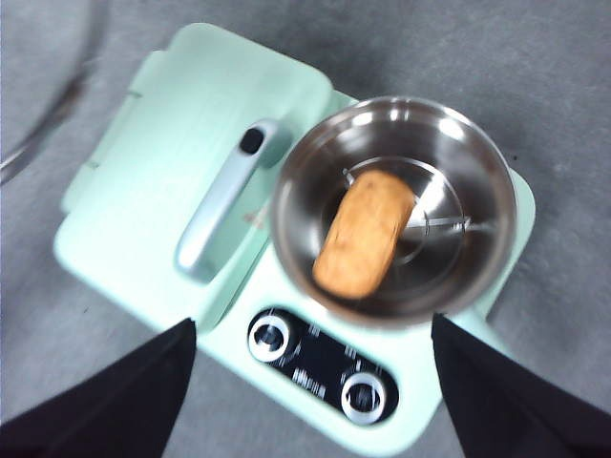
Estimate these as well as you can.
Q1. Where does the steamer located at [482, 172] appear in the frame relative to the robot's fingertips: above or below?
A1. Above

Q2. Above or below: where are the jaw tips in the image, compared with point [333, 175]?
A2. Below

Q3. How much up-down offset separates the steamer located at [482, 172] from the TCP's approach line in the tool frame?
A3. 1.0 centimetres up

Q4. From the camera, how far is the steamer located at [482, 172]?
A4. 25.8 centimetres

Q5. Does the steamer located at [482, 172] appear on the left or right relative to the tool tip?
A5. Right

